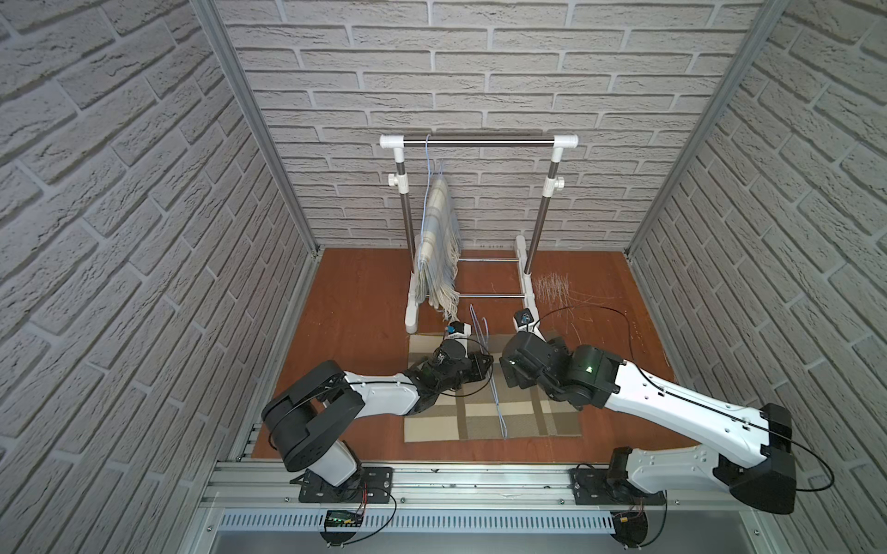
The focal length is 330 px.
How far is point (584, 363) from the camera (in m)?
0.50
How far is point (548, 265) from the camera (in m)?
1.17
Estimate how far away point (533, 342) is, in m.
0.54
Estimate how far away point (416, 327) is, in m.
1.01
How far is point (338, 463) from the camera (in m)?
0.59
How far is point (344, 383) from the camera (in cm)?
50.2
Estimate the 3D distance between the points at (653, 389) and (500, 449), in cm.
46.4
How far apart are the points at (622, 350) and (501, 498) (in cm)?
53.3
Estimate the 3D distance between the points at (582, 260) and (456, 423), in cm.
73.7
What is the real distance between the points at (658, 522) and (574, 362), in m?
0.51
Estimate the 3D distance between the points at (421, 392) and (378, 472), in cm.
27.9
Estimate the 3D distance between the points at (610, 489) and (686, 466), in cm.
24.5
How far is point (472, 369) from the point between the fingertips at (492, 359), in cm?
10.4
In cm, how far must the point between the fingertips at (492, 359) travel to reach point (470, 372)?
11.0
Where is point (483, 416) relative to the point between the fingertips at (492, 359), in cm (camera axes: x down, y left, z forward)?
14.1, 2.2, -1.0
